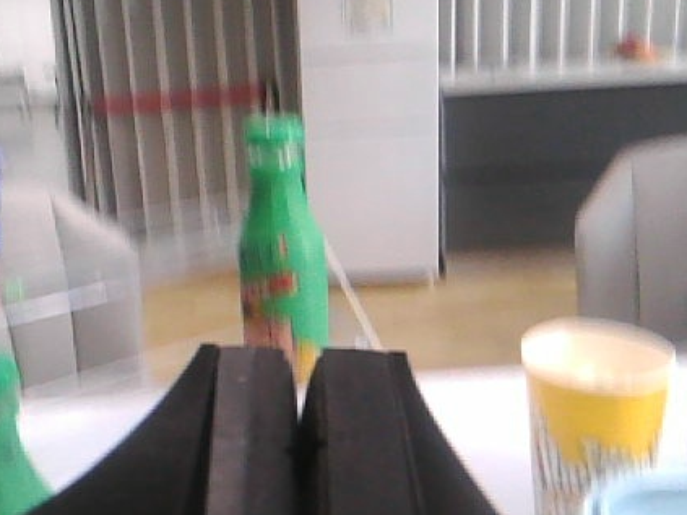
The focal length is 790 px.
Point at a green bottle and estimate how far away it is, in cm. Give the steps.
Position in the image: (281, 259)
Edges: (239, 247), (324, 247)
Span in pixels = 324 - 239 = 85 px
True span: about 6.2 cm
Distance = focal length * true span / span in pixels = 790 * 6.2 / 85 = 57.6 cm
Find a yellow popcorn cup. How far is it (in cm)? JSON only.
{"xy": [596, 385], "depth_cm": 61.3}
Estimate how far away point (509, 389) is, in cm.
98.6
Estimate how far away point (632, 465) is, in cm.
63.7
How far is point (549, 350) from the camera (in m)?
0.69
